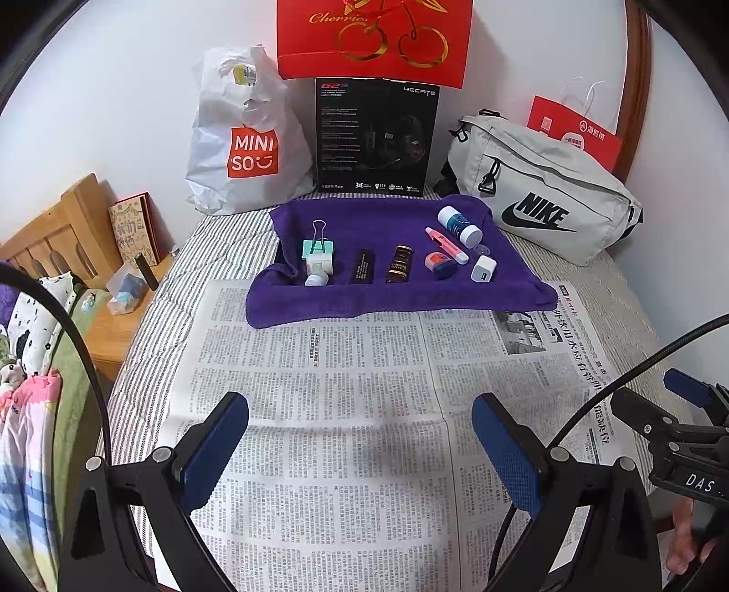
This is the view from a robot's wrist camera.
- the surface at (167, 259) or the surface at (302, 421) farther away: surface at (167, 259)
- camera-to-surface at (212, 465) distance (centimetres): 7.3
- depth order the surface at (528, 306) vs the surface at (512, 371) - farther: surface at (528, 306)
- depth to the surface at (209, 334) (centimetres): 28.9
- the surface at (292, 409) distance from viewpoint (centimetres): 24.0
